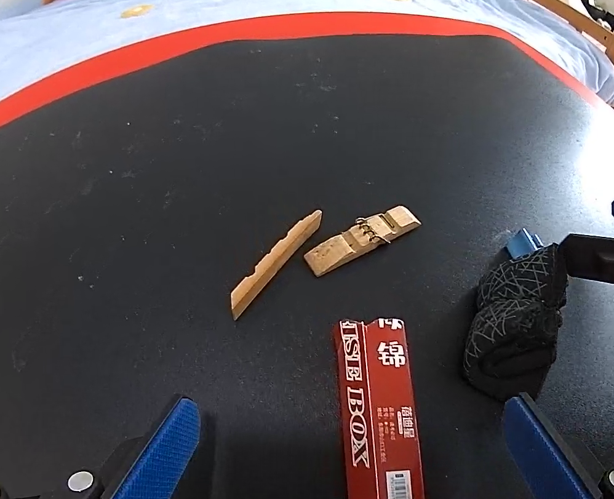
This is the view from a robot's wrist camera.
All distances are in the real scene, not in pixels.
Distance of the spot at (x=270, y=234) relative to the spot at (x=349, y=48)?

~8.9 inches

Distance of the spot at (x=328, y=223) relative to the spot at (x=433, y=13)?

~26.6 inches

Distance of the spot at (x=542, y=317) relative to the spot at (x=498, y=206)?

~3.9 inches

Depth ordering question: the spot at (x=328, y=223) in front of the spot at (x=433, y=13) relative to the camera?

yes

